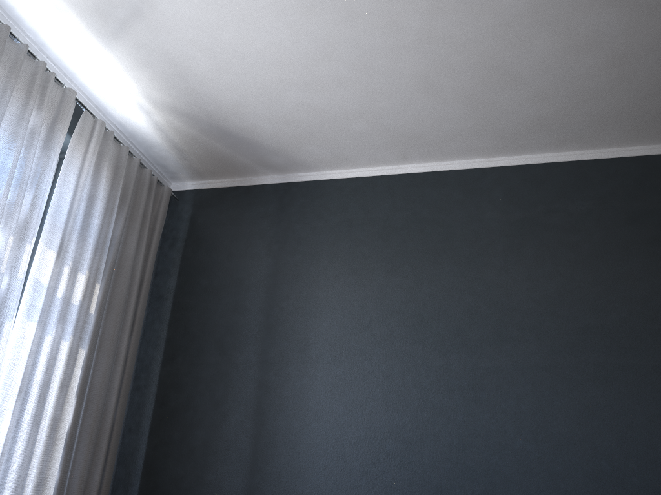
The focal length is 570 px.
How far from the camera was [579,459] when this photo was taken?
111 inches

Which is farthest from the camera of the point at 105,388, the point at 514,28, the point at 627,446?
the point at 105,388

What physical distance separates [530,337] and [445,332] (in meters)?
0.45

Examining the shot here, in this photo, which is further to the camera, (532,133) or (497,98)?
(532,133)

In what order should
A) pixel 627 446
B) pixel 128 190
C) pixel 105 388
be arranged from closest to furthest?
pixel 627 446 → pixel 105 388 → pixel 128 190

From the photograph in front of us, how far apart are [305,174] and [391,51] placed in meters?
1.27

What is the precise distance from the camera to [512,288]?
3245mm

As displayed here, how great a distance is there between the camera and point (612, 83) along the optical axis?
2.90m

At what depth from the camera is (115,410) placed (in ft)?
10.3

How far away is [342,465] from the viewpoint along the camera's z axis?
3088 millimetres

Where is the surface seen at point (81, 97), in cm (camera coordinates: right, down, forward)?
(-141, -90, 323)

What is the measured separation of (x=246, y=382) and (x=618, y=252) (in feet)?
7.39

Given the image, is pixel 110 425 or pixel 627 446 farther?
pixel 110 425

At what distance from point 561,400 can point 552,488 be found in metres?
0.43

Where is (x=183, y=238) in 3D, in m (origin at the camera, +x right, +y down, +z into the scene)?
(-1.01, -0.12, 3.94)

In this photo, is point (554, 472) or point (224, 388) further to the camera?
point (224, 388)

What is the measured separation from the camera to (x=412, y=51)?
9.15 feet

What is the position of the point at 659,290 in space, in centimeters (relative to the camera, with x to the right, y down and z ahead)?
(175, 18, 305)

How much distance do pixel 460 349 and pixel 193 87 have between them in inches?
81.3

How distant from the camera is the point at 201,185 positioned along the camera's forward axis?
4.09 meters

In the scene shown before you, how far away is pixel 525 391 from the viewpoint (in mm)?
3010

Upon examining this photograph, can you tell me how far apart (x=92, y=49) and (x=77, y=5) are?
0.94ft

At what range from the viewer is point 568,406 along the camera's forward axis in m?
2.93
